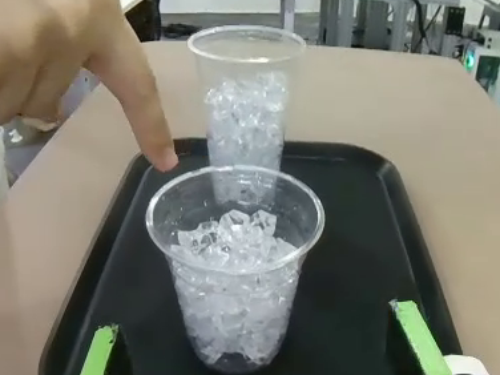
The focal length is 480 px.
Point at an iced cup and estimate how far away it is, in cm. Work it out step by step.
Location: (237, 253)
Edges: (216, 168), (281, 342)
Span in the image = sqrt((281 - 216)^2 + (342 - 168)^2) = 186 px
Actual span ≈ 11.1 cm
Depth = focal length * actual span / span in the image = 480 * 11.1 / 186 = 28.6 cm
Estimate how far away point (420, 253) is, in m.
0.361
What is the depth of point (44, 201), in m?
0.438
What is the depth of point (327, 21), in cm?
261.8
